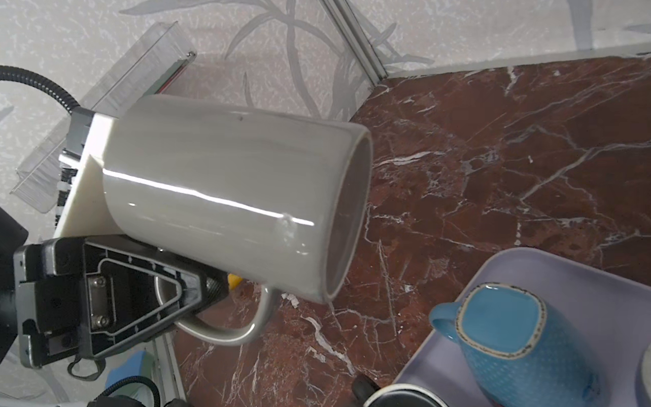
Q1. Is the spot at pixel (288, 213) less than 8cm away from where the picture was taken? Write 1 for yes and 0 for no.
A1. 0

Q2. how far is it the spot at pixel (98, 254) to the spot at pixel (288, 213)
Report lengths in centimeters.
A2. 13cm

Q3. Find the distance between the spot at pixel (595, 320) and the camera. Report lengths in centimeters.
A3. 32cm

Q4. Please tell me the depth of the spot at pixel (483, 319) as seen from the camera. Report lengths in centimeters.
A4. 26cm

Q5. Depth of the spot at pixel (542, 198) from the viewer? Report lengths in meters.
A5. 0.42m

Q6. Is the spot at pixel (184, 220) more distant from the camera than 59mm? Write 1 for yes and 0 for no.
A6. 1

